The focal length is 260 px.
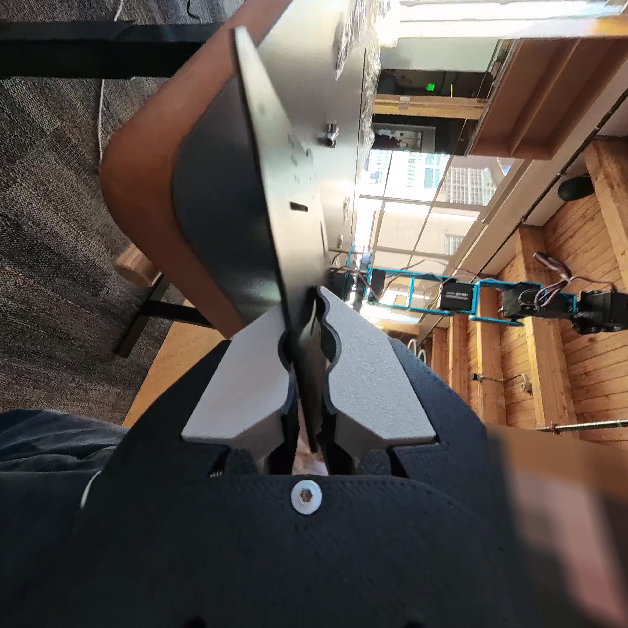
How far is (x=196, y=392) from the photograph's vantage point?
0.076 meters

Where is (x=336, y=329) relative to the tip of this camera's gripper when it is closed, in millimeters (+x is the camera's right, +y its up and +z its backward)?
(9, -20, 52)

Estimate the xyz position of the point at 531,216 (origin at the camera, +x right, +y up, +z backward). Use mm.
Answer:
(3030, 1358, -3678)

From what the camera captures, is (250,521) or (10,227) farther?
(10,227)

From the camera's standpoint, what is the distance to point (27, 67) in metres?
0.401

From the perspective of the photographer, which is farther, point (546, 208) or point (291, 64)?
point (546, 208)

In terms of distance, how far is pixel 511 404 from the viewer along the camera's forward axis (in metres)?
3.759

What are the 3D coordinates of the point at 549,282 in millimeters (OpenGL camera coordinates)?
(3028, 402, -3390)

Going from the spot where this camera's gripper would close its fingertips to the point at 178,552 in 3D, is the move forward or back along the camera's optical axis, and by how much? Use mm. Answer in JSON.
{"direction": "back", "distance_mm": 109}

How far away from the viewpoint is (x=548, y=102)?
2584mm

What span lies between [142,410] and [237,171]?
5.898ft

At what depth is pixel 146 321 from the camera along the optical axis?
1.407m

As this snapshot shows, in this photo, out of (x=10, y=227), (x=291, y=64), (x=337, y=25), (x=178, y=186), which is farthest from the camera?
(x=10, y=227)

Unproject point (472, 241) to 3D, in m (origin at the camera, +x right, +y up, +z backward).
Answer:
(2.659, 1.213, -4.430)

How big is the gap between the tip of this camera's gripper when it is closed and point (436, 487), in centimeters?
11.3

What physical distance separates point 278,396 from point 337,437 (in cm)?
2.0

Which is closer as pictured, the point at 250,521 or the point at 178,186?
the point at 250,521

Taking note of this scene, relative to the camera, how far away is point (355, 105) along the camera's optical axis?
474 millimetres

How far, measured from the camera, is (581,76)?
2369 millimetres

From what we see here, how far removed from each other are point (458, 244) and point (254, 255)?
5.441 meters

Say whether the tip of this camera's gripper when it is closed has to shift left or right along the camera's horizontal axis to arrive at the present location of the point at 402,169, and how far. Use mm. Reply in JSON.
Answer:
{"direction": "right", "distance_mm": 1303}

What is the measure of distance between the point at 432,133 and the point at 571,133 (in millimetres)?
1338

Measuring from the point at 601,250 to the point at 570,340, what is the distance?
98.5 centimetres

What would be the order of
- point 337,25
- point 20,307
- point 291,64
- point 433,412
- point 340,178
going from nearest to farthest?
point 433,412, point 291,64, point 337,25, point 340,178, point 20,307

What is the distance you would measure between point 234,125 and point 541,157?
3.926 m

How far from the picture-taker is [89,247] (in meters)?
1.089

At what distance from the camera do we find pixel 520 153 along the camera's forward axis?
2831 mm
